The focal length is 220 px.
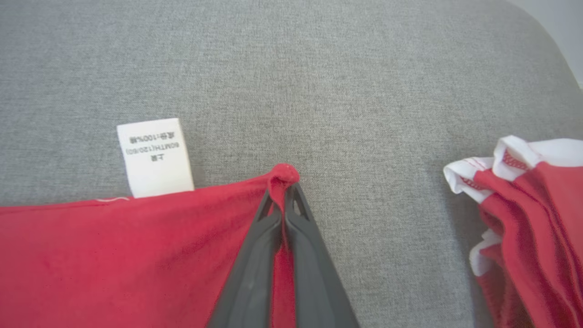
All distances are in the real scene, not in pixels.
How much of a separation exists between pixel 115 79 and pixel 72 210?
0.078m

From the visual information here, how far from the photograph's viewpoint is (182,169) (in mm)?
109

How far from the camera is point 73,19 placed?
0.144m

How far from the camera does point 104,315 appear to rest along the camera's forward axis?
9.5 centimetres

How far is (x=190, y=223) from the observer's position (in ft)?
0.348

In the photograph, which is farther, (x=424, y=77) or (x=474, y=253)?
(x=424, y=77)

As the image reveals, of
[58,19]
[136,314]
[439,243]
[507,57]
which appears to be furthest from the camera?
[507,57]

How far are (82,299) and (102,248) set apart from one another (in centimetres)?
2.4

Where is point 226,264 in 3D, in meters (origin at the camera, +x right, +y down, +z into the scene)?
(-0.031, 0.039, 0.104)

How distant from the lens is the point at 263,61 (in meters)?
0.140

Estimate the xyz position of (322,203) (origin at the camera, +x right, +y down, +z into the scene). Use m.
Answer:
(0.016, 0.012, 0.117)

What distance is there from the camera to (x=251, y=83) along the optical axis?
134 millimetres

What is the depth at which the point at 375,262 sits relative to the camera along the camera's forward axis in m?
0.112

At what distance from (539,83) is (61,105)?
13.09 inches

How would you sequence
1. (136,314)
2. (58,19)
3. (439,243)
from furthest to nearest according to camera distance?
1. (58,19)
2. (439,243)
3. (136,314)

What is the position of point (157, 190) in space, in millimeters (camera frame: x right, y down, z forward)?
(-64, 5, 106)

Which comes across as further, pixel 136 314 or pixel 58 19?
pixel 58 19

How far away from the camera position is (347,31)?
0.511 feet

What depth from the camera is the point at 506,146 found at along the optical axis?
0.101 meters

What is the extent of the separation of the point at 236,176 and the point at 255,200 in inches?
0.64

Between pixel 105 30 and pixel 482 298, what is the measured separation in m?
0.276

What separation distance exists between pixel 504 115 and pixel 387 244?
13.0 centimetres
